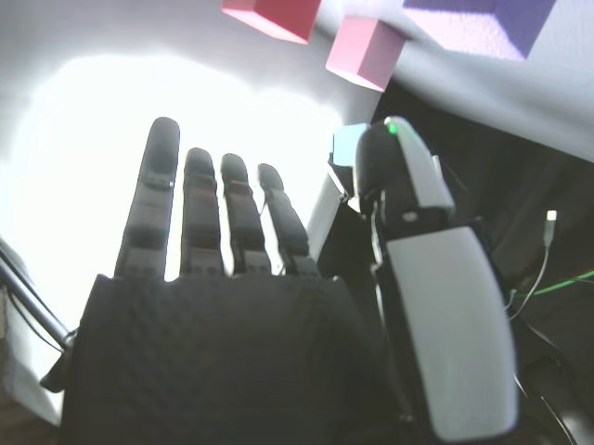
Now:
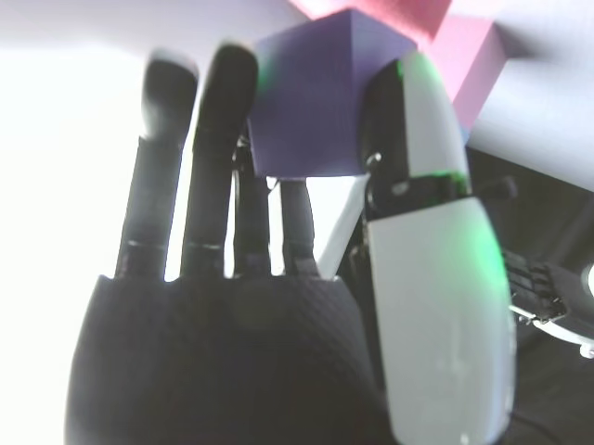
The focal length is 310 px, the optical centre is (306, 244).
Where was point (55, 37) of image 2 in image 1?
[122, 33]
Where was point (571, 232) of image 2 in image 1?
[535, 188]
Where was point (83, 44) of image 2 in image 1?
[138, 37]
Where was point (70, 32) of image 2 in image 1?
[131, 30]
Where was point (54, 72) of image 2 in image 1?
[121, 55]
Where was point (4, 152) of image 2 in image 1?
[92, 104]
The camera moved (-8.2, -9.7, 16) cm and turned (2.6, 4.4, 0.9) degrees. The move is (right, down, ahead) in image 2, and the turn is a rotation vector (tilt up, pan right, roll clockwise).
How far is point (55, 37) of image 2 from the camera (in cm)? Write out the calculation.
Match in image 1: (122, 33)
Lens distortion: too large to triangulate
Estimated depth ≈ 23.4 cm
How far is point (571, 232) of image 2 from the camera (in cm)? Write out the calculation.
Match in image 1: (535, 188)
Lens distortion: too large to triangulate
Estimated depth ≈ 74.8 cm
